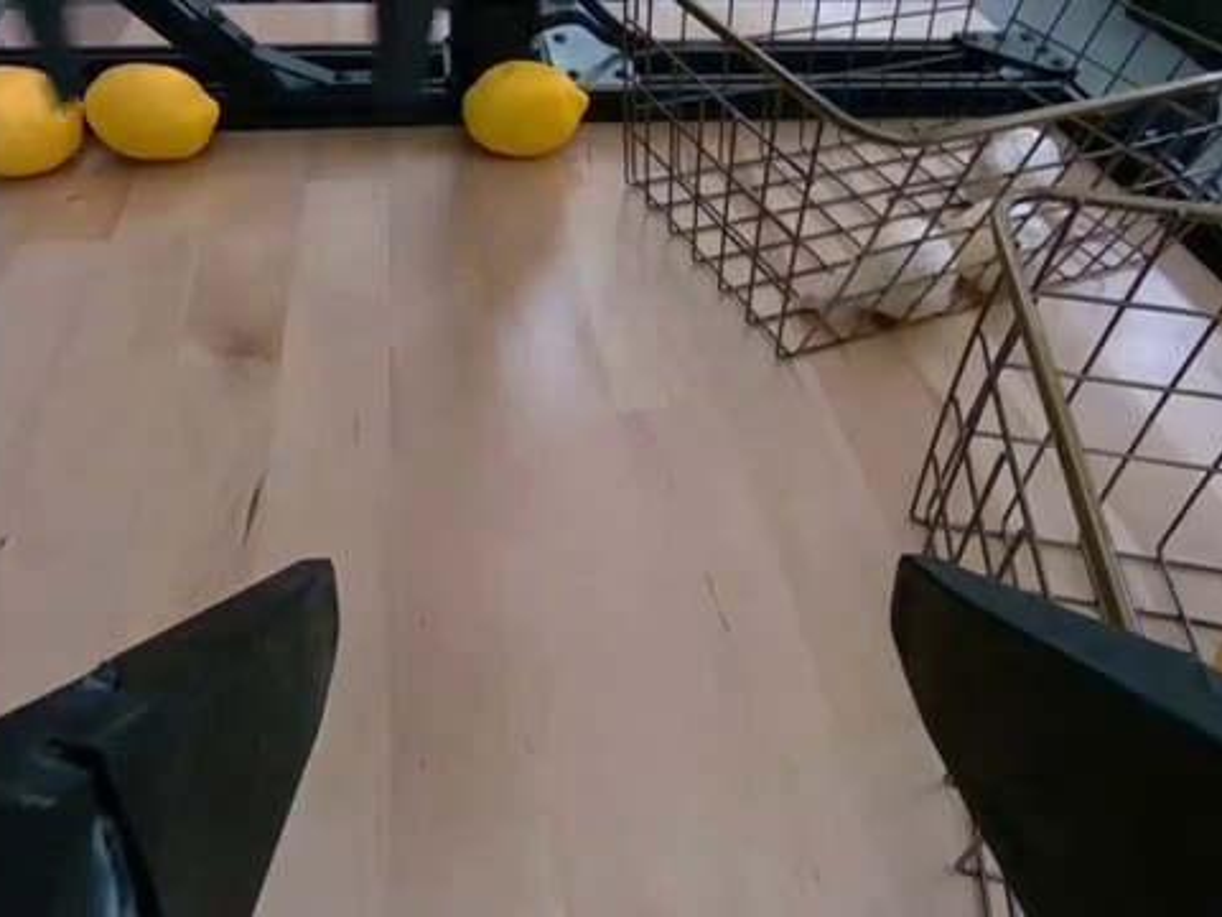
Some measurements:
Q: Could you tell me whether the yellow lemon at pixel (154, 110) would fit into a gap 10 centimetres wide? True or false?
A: true
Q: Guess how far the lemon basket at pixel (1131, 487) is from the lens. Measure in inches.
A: approx. 13.2 inches
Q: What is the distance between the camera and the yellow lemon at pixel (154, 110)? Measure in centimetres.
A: approx. 44.6 centimetres
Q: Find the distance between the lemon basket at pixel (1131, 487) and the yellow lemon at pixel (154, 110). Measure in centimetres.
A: approx. 50.7 centimetres
